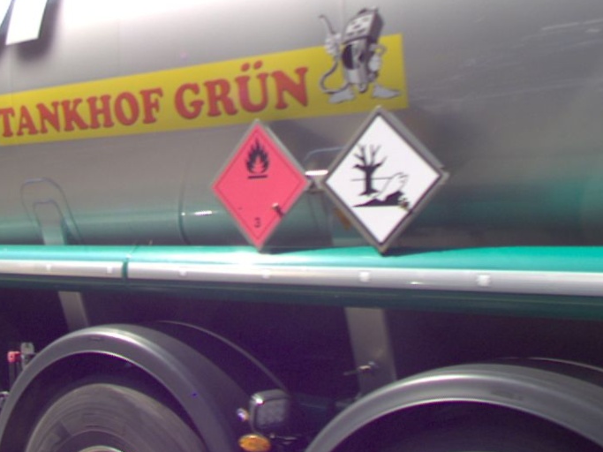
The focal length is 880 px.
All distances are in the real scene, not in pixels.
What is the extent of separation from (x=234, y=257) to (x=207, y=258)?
0.39ft

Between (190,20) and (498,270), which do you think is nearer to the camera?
(498,270)

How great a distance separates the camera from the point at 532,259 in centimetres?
200

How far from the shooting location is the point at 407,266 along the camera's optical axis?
84.7 inches

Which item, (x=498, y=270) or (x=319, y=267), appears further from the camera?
(x=319, y=267)

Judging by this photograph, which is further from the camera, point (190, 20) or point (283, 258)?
point (190, 20)

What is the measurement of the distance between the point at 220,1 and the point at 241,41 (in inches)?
6.2

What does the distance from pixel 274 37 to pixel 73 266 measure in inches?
38.9

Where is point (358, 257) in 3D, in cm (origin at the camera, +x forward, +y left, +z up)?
(228, -14, -8)

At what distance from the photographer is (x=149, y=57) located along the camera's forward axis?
281 centimetres

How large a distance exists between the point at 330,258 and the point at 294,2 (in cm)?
72

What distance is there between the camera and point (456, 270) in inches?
82.2

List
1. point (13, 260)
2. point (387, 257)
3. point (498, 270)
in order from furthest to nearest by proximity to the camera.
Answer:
point (13, 260)
point (387, 257)
point (498, 270)

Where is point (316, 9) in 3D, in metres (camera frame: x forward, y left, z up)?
(2.43, -0.04, 0.57)

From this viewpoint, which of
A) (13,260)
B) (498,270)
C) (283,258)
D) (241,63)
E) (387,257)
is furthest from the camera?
(13,260)

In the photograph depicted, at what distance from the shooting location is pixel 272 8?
2.51 meters

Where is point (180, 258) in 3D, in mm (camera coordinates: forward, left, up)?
(2642, 368, -95)

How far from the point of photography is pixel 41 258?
2.91m

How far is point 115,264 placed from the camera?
2697 millimetres

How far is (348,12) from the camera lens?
2364 millimetres

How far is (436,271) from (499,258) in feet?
0.48

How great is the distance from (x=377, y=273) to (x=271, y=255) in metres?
0.33

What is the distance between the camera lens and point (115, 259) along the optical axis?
2.75 meters
